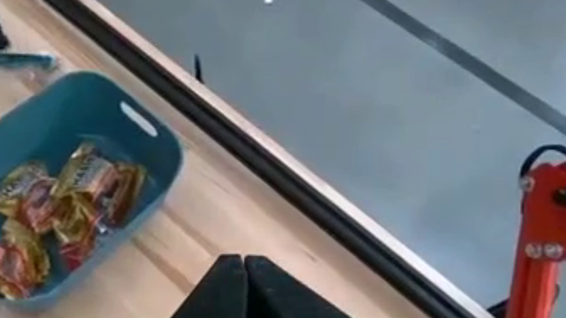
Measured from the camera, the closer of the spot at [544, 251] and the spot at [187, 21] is the spot at [544, 251].
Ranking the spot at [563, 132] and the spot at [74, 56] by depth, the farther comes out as the spot at [563, 132].
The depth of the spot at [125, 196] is 0.49 metres.
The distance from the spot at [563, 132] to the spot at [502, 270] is 0.58 metres.
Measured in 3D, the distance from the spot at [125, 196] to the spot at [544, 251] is 0.33 metres.
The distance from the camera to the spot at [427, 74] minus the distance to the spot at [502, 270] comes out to 0.32 metres.
